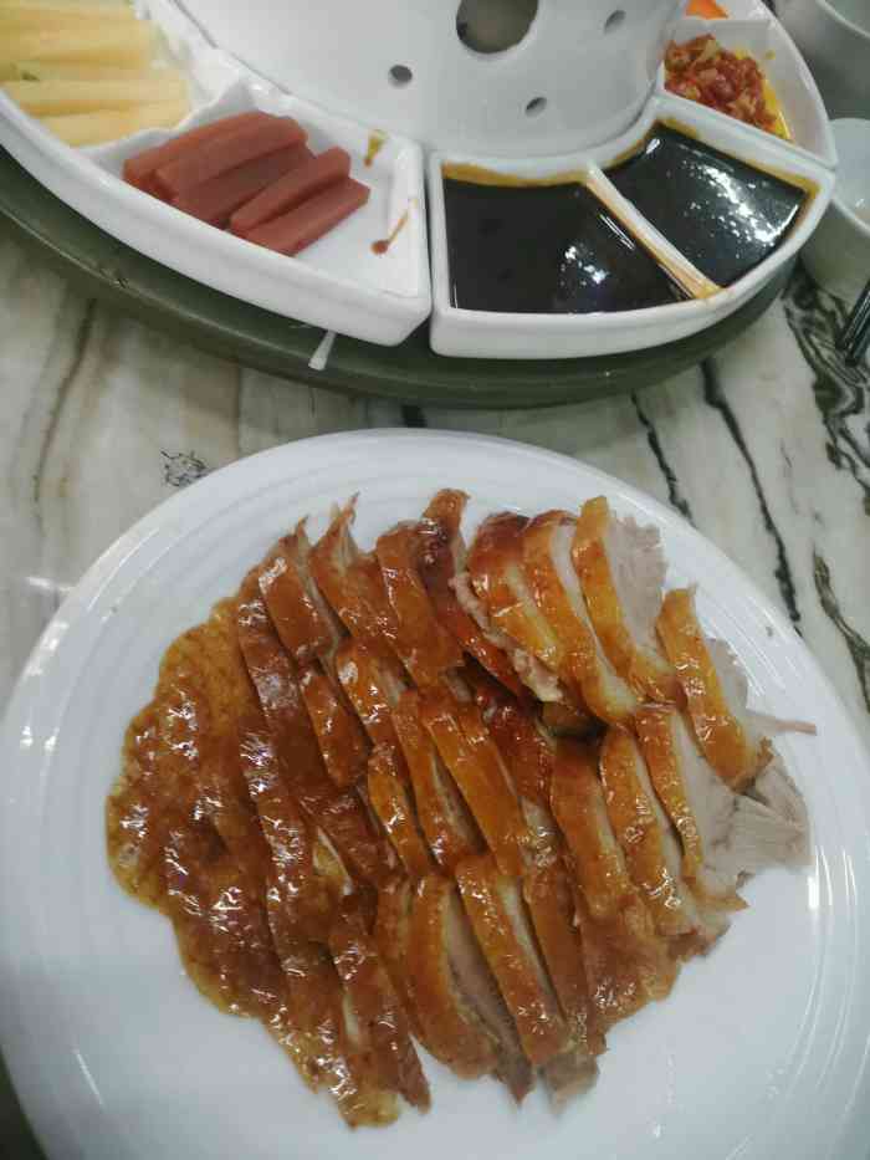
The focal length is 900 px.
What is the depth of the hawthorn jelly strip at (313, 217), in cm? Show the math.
Edge pixels: (260, 246), (367, 187)
True span ≈ 5.0 cm
Span in pixels = √((367 - 260)² + (246 - 187)²) = 122 px
Distance from the camera = focal length · true span / span in pixels = 900 · 5.0 / 122 = 36.9 cm
